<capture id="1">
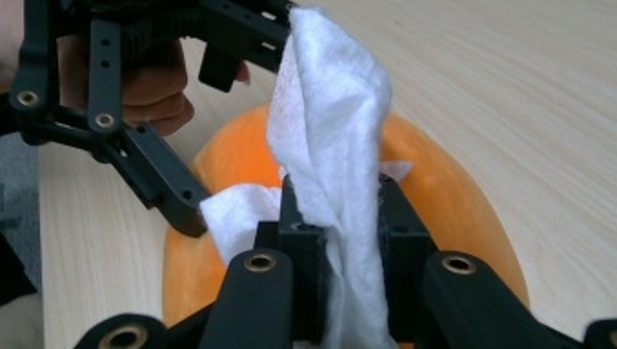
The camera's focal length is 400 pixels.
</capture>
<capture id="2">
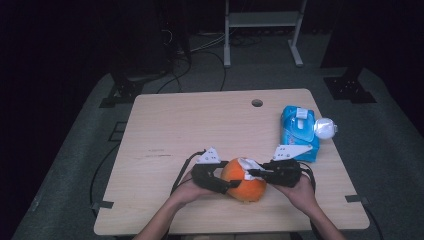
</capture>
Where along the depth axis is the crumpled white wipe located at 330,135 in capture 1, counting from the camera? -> About 8 cm from the camera.
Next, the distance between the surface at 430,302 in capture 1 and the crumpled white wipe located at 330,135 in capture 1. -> About 4 cm, straight-line.
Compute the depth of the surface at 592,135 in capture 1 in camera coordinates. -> 26 cm or so.
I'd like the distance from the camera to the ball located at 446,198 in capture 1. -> Roughly 11 cm from the viewpoint.
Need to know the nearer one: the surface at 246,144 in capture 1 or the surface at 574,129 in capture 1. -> That's the surface at 246,144 in capture 1.
